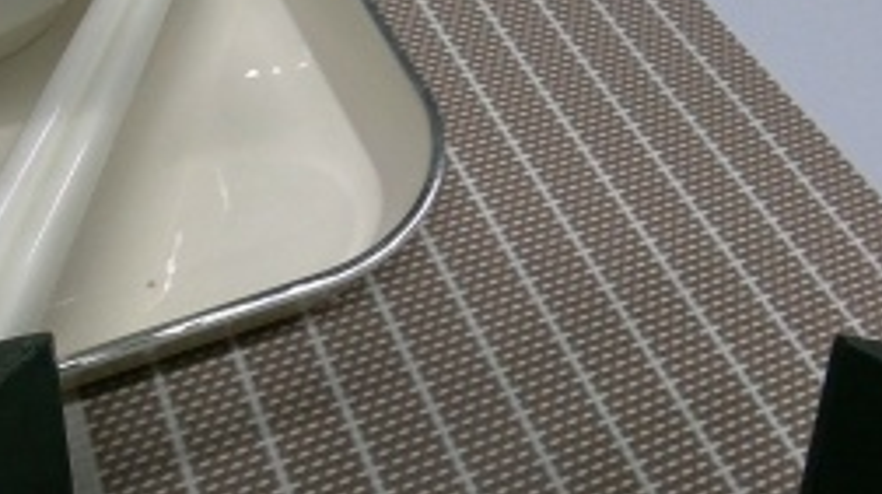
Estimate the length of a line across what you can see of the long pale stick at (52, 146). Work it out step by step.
True size: about 1.4 cm
Endpoints: (21, 129), (98, 171)
Size in the image = sqrt((98 - 21)^2 + (171 - 129)^2) = 88 px
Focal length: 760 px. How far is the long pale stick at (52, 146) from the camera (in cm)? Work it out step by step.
Depth = focal length * true size / size in the image = 760 * 1.4 / 88 = 12.1 cm
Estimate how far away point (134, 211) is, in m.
0.134
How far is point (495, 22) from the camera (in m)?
0.167
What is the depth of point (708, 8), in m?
0.174
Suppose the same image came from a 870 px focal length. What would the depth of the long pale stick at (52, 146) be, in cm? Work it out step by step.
Depth = focal length * true size / size in the image = 870 * 1.4 / 88 = 13.8 cm
